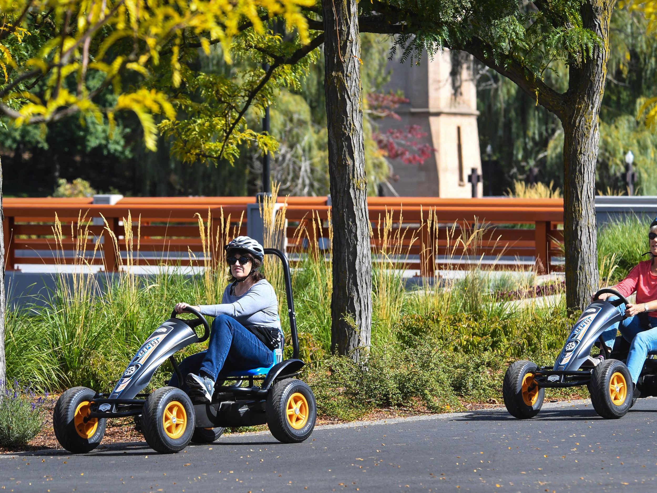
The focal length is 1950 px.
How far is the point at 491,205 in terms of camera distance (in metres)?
31.3

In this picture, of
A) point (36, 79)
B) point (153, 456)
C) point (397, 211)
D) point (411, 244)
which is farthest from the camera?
point (397, 211)

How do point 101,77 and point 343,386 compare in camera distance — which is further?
point 101,77

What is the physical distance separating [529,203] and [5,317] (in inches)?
632

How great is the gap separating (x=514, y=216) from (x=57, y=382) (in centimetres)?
1160

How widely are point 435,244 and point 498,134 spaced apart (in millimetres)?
45755

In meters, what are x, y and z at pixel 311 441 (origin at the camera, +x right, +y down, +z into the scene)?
(-0.12, 1.32, 13.26)

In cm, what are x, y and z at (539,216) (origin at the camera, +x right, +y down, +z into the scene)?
(291, -42, 2689)

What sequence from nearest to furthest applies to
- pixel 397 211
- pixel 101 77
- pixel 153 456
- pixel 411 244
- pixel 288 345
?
1. pixel 153 456
2. pixel 288 345
3. pixel 411 244
4. pixel 397 211
5. pixel 101 77

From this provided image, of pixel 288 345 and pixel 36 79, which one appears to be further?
pixel 288 345

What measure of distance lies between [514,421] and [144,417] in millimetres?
3614

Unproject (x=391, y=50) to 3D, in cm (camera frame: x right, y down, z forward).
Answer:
(64, -200, 1989)

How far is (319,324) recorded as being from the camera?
19.2m

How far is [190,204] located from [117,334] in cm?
1834

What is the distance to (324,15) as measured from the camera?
16750 millimetres

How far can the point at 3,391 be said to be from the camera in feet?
45.7

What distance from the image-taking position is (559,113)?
2036 cm

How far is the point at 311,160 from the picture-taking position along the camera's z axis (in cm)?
5816

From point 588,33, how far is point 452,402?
16.0ft

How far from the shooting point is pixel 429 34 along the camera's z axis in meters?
18.1

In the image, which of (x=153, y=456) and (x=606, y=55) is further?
(x=606, y=55)

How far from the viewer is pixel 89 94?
8.17 meters

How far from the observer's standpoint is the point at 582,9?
66.2 ft
